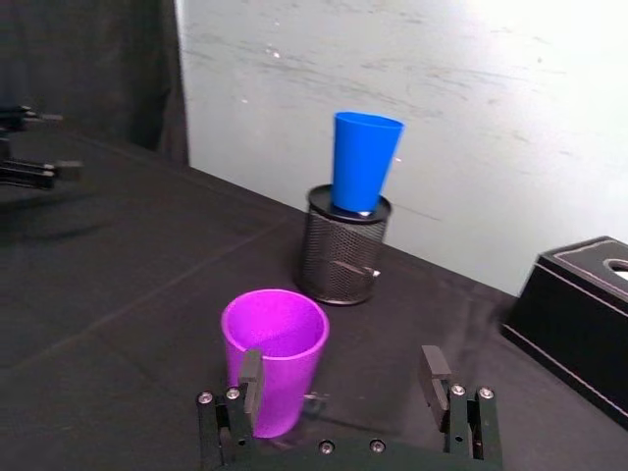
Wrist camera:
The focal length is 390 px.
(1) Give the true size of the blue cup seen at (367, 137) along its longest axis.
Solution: 9.4cm
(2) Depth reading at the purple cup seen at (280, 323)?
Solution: 26.9cm
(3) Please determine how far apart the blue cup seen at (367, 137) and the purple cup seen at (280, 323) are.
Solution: 16.7cm
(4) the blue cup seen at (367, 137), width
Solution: 4.9cm
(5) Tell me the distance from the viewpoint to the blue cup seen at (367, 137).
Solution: 32.3cm
